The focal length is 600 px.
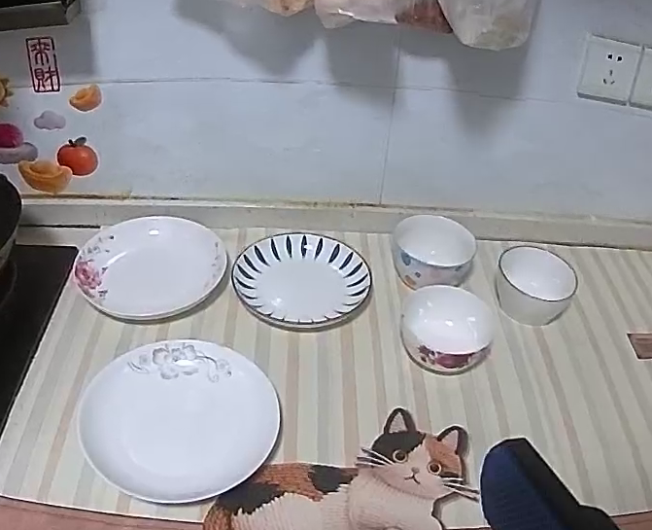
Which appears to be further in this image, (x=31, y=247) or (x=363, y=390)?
(x=31, y=247)

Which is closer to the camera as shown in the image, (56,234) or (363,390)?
(363,390)

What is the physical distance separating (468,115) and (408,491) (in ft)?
1.69

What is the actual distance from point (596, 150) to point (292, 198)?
48.6 cm

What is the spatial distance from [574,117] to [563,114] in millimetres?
22

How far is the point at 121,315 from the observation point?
73.1cm

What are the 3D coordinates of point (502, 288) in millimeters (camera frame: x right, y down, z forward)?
(244, 31, 792)

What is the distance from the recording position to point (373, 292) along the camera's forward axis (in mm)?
822

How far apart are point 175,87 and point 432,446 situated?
1.866 ft

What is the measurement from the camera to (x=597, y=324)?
815 millimetres

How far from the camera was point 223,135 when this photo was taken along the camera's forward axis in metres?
0.82

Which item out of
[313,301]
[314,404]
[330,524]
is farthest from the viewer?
[313,301]

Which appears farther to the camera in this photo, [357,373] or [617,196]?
[617,196]

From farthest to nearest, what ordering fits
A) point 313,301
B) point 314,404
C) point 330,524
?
point 313,301, point 314,404, point 330,524

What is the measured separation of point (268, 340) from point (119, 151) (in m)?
0.36

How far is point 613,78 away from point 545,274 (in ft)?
1.02

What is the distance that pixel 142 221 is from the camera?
85.7 centimetres

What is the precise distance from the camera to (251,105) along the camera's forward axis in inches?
31.41

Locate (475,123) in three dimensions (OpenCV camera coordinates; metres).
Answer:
(0.220, -0.203, 0.828)

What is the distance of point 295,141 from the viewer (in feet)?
2.75

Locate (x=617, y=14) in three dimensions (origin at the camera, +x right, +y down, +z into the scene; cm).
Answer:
(42.3, -34.9, 71.8)

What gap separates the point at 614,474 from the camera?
2.032 ft

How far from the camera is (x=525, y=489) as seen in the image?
4.17 inches
